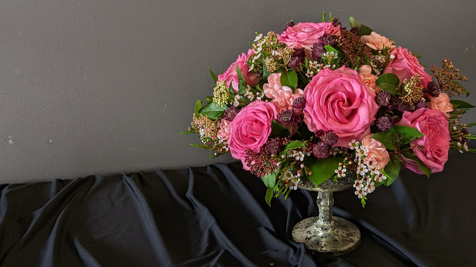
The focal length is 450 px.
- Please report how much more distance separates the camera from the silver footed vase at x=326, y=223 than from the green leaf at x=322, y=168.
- 13.5cm.
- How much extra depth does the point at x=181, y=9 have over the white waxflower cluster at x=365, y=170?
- 31.5cm.
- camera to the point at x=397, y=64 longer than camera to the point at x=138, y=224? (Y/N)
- N.
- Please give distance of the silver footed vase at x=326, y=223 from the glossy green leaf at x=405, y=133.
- 22.1cm.
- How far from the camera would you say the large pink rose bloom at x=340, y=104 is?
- 55.4cm.
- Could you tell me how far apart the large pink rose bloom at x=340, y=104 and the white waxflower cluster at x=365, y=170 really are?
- 8.8cm.
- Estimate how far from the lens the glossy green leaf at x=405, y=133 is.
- 57.2cm.
